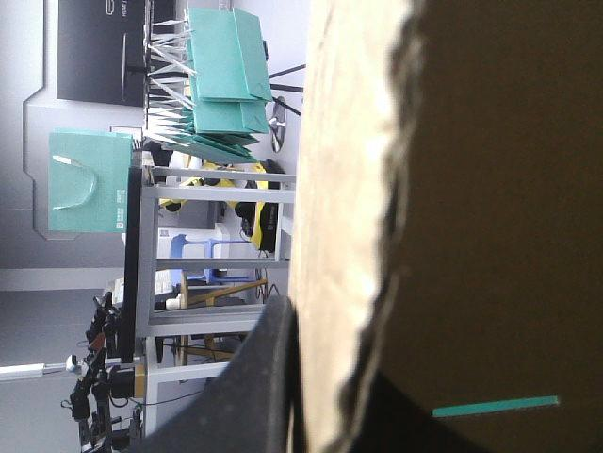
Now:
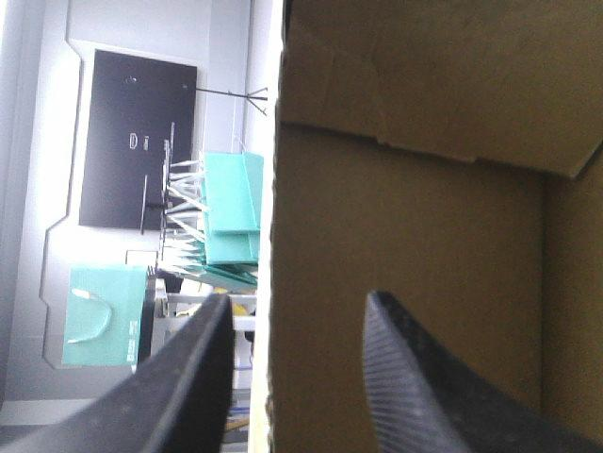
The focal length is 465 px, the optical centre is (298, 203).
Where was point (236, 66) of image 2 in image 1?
out of view
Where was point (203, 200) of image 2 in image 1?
[189, 63]
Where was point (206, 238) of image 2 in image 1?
[194, 105]
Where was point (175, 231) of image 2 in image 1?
[160, 97]
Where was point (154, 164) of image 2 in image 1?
[133, 28]
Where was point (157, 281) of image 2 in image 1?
[144, 153]
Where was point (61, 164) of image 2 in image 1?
[32, 27]
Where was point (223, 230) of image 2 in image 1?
[213, 97]
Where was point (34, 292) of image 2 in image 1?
[17, 164]
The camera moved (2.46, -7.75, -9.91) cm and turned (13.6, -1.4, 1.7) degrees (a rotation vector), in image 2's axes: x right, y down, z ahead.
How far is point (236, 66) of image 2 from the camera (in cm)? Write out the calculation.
Same point in image 1: out of view, so can't triangulate
Estimated depth ≈ 494.3 cm
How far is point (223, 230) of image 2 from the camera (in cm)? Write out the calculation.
Same point in image 1: (213, 97)
Lens distortion: small
With the camera's turn undone = (213, 97) rotated by (-13.6, 1.4, -1.7) degrees = (225, 212)
Parallax in y = 212 - 230 = -18 px
Pixels from centre = 212 - 203 = 9 px
Depth = (focal length * move down - pixels from centre * move ahead) / parallax = (465 * (-7.75) - 9 * (-9.91)) / (-18) = (-3603.75 - (-89.19)) / (-18) = -3514.56 / (-18) = 195.3 cm
